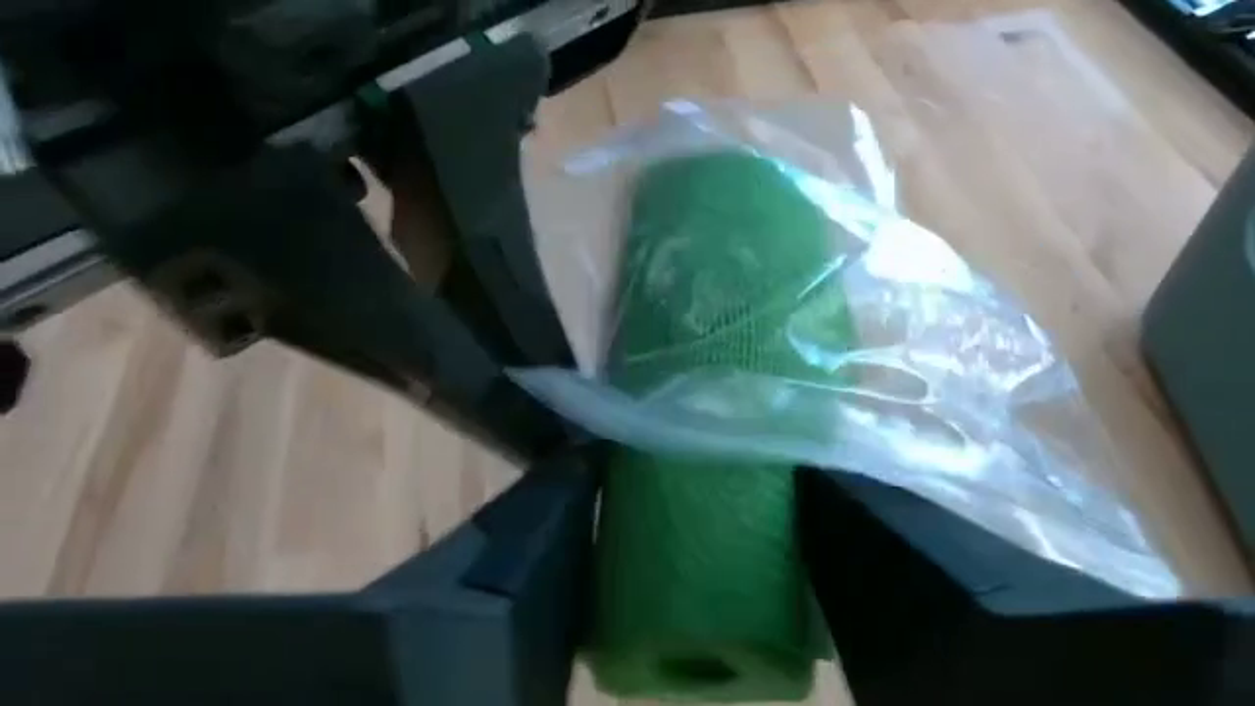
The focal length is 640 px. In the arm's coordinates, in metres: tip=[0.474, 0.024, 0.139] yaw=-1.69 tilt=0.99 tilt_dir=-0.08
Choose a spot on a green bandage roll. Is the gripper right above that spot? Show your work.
Green bandage roll: pixel (708, 628)
Where the gripper would land: (700, 463)
Gap right in the picture ≈ 0.000 m
Gap up in the picture ≈ -0.030 m
Picture right, in the arm's axes = (cos(yaw), sin(yaw)) = (cos(-1.69), sin(-1.69)) = (-0.119, -0.993)
Picture up, in the arm's axes = (-sin(yaw), cos(yaw)) = (0.993, -0.119)
Move = gap right × picture right + gap up × picture up = 0.000 × (-0.119, -0.993) + (-0.030) × (0.993, -0.119) = (-0.030, 0.004) m
Target = tip + move = (0.474, 0.024) + (-0.030, 0.004) = (0.444, 0.028) m
Distance to move = √((-0.030)² + 0.004²) = 0.030 m
Lined up (within 0.02 m)? 0.030 ≥ 0.02, so no
